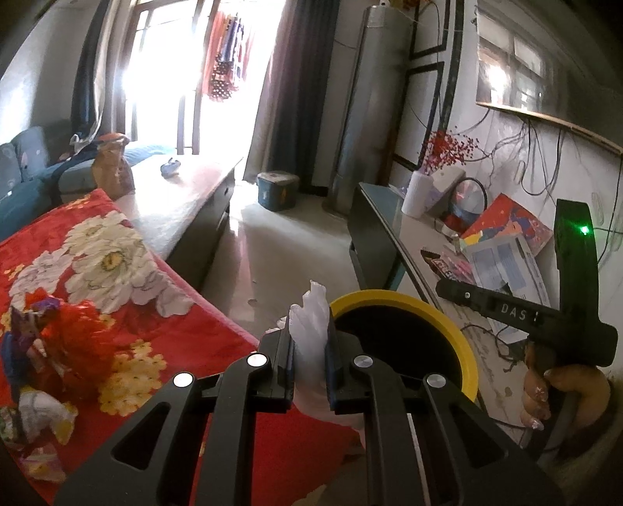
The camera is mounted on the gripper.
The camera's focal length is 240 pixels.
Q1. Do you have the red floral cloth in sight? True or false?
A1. true

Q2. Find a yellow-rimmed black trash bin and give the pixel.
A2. [460, 343]

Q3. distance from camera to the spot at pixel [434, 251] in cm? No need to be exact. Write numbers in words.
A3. seventy-four centimetres

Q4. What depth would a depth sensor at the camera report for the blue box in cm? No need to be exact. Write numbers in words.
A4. one hundred seventy-two centimetres

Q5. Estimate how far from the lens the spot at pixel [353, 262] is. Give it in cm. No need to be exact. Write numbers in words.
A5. one hundred thirty-three centimetres

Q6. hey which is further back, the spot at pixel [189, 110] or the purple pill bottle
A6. not in the image

